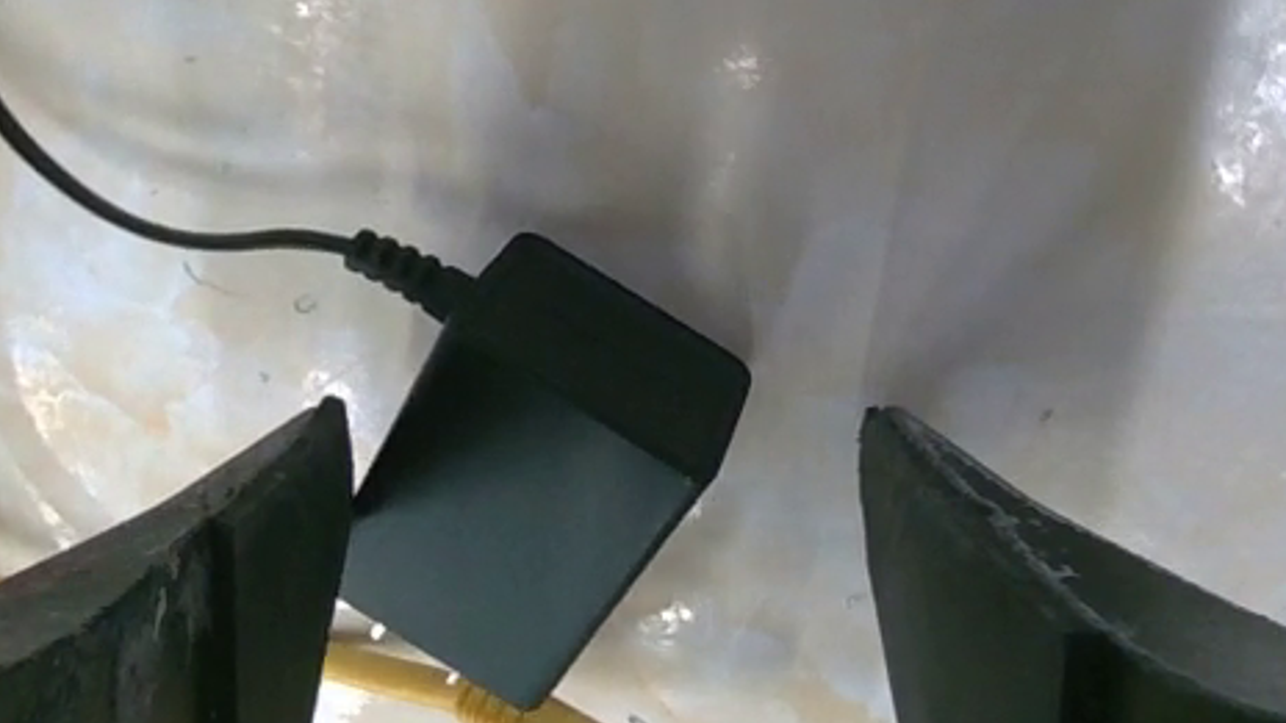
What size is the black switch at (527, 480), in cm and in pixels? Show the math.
Physical size ≈ 5.2 cm
Edges: (423, 648), (640, 301)
Apparent size = sqrt((640 - 423)^2 + (648 - 301)^2) = 409 px
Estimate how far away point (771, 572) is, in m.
0.166
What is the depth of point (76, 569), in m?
0.094
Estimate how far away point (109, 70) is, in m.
0.159
